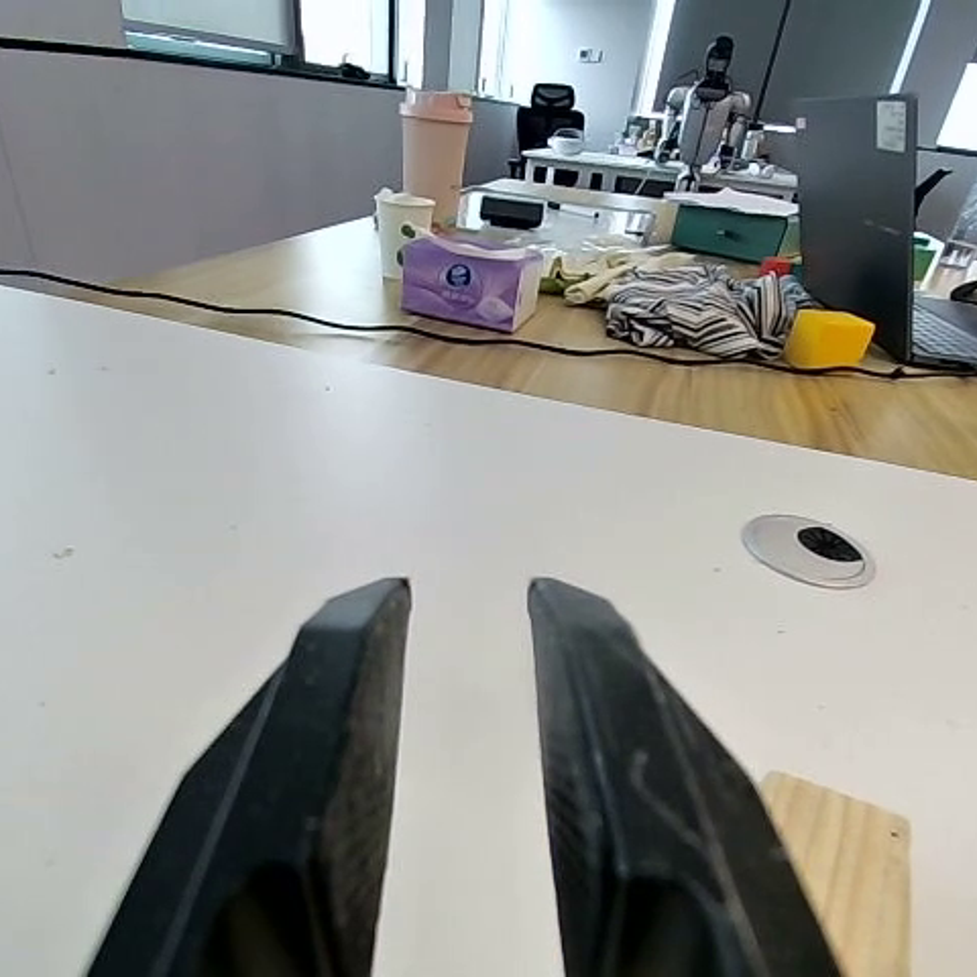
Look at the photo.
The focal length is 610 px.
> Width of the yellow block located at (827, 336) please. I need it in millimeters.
Around 45 mm across.
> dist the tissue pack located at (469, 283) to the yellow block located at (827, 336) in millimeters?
I'd say 324 mm.
